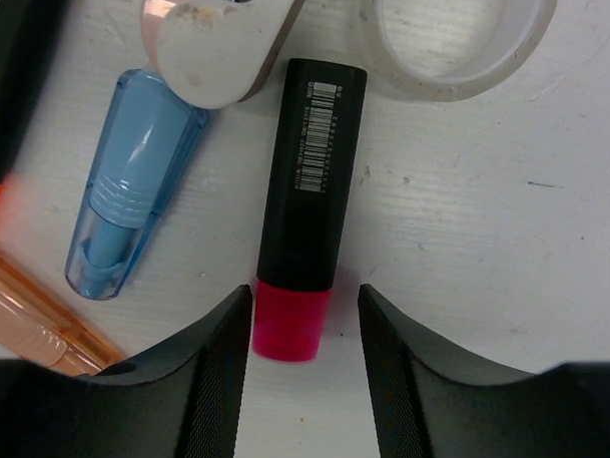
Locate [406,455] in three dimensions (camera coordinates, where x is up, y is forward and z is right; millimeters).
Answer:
(-45, 77, 20)

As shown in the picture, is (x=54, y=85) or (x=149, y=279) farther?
(x=149, y=279)

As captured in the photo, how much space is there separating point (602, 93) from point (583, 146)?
0.056 feet

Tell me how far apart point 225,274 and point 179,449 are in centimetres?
8.8

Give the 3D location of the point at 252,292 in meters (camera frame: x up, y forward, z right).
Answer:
(-0.025, 0.154, -0.020)

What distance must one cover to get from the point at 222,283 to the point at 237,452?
0.096 m

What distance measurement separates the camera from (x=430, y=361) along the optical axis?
74 millimetres

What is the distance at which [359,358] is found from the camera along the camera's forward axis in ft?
0.550

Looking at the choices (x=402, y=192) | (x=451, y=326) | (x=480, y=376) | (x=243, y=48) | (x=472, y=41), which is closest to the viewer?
(x=480, y=376)

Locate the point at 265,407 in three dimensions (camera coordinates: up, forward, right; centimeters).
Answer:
(-8.2, 17.9, -1.8)

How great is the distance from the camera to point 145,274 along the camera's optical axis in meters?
0.151

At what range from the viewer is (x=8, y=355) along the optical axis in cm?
16.7

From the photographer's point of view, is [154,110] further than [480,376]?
Yes

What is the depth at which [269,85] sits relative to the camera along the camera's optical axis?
0.410ft

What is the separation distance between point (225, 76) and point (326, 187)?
44 millimetres

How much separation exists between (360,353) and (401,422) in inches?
3.41

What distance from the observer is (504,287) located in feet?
0.505

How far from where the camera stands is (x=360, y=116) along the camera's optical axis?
121 mm

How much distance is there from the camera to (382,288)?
0.154 m

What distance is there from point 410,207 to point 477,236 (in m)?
0.029

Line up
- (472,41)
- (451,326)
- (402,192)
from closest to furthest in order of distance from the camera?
(472,41) → (402,192) → (451,326)

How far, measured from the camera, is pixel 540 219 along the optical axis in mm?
143

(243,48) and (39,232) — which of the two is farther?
(39,232)
